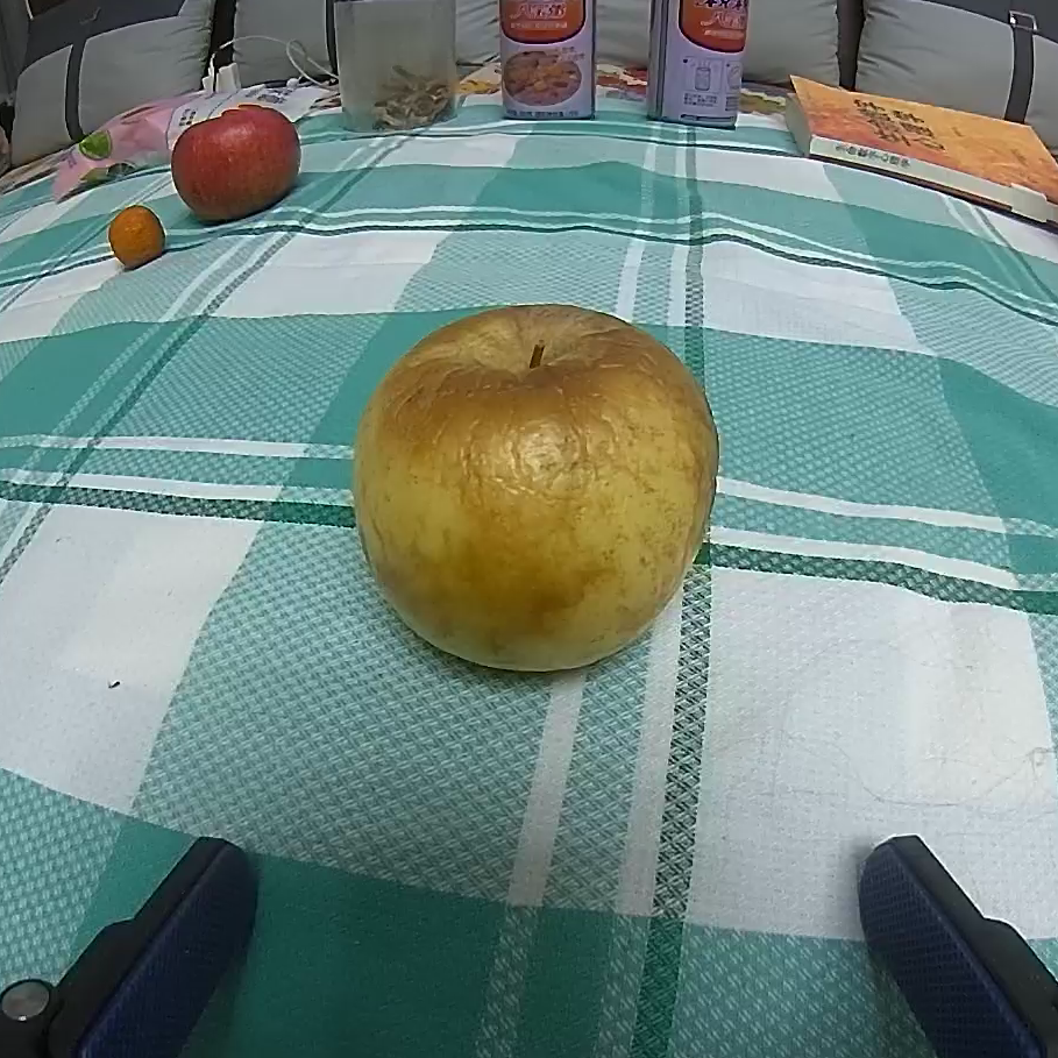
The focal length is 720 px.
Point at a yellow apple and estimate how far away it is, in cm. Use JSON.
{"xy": [540, 448], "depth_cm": 9.8}
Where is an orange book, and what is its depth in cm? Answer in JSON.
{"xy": [986, 160], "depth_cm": 33.4}
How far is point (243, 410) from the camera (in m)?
0.186
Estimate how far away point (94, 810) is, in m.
0.115
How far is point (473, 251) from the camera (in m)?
0.244
